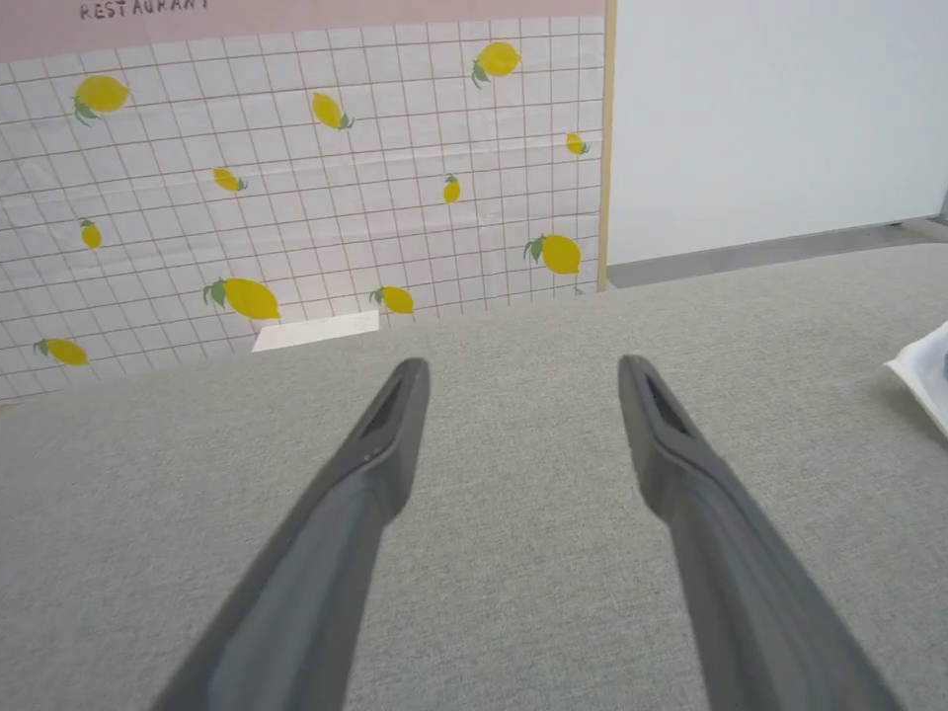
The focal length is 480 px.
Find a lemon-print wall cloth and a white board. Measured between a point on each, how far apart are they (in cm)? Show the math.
Lemon-print wall cloth: at (148, 198), depth ~ 76.3 cm
White board: at (794, 102), depth ~ 111.1 cm
Difference across the image ~ 129.6 cm
Depth difference = 111.1 - 76.3 = 34.8 cm
Straight-line distance = sqrt(difference across the image**2 + depth difference**2) = sqrt(129.6**2 + 34.8**2) = 134.2 cm
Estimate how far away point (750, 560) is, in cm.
6.4
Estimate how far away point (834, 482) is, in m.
0.24
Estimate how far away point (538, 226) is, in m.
0.93
